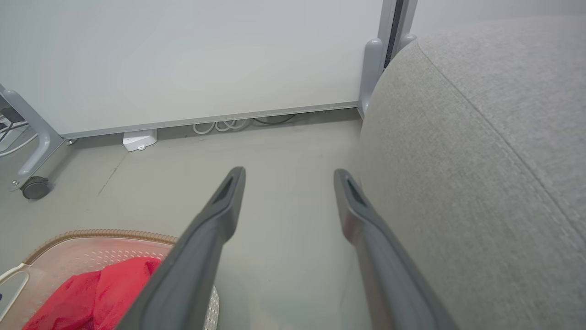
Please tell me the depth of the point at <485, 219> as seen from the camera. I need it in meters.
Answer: 0.131m
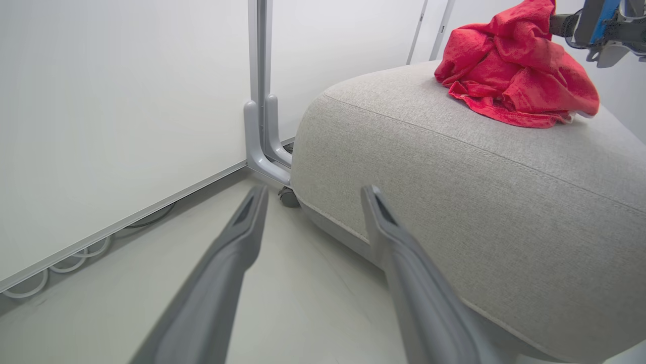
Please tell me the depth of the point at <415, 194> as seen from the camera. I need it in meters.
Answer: 0.344m
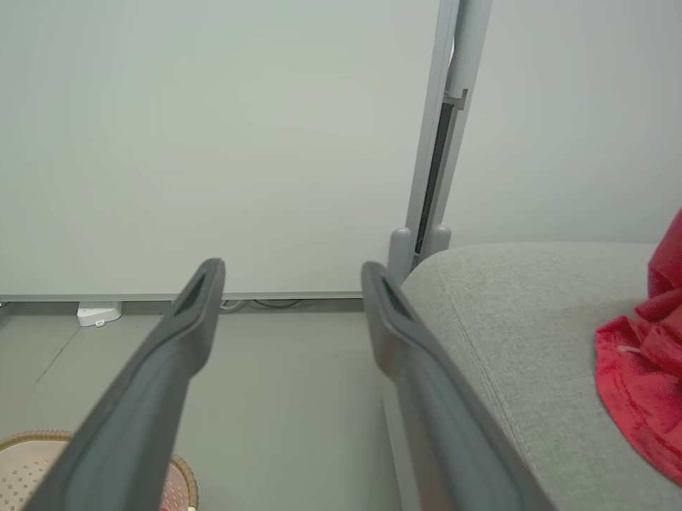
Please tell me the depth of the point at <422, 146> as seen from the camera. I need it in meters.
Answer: 0.643m
